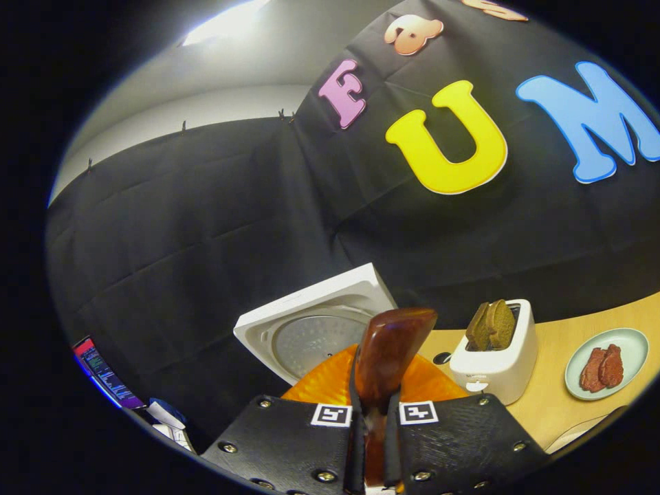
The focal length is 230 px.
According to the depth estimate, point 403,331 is 7.8 centimeters from the camera.
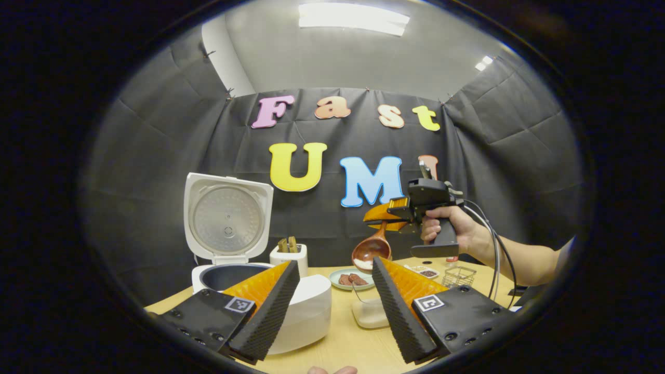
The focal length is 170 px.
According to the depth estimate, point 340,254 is 84.6 centimeters from the camera.
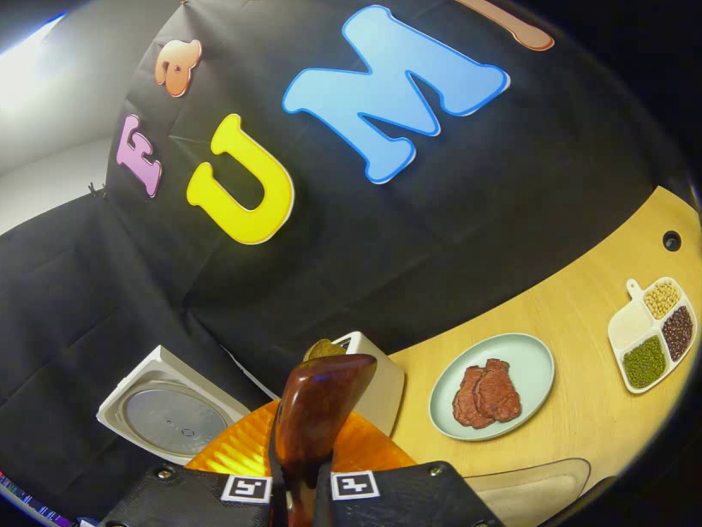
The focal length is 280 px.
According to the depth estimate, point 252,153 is 53.5 centimeters from the camera.
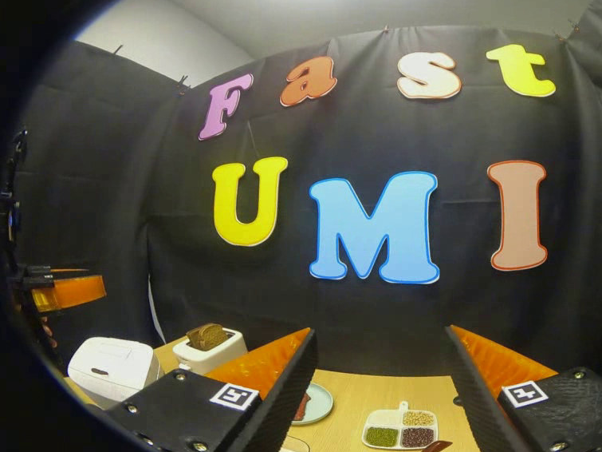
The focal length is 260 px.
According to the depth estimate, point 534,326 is 40.5 centimeters from the camera.
